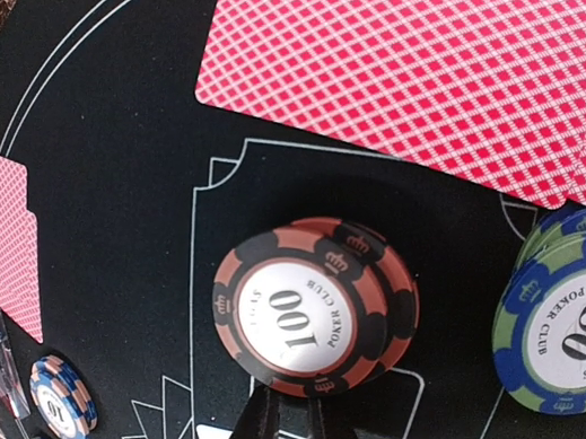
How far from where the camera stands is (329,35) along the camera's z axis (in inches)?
3.04

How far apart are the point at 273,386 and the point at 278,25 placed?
8.4 centimetres

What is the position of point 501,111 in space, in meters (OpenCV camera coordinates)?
(0.041, -0.021, 0.066)

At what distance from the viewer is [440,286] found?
0.264 feet

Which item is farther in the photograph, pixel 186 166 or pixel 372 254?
pixel 186 166

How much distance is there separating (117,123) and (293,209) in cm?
6.1

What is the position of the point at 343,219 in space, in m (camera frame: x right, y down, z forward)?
(0.010, 0.000, 0.079)

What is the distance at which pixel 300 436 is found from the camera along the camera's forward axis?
0.333ft

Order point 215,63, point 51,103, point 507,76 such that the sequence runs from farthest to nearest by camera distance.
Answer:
point 51,103 > point 215,63 > point 507,76

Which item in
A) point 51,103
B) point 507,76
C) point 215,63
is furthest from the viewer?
point 51,103

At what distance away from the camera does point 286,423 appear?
10.2 cm

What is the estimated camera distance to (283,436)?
10.3cm

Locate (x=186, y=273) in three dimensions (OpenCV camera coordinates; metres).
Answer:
(-0.030, 0.015, 0.105)

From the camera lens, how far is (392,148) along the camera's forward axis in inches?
3.03

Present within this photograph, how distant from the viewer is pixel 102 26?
102 mm

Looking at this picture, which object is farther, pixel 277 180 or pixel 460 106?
pixel 277 180

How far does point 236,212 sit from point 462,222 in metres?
0.05

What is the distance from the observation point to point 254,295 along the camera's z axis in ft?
0.27

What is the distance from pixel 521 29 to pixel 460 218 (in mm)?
42

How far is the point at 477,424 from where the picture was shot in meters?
0.08

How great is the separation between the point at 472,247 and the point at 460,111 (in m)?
0.03

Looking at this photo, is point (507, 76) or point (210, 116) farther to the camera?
point (210, 116)

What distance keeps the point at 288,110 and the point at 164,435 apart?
12.2 cm
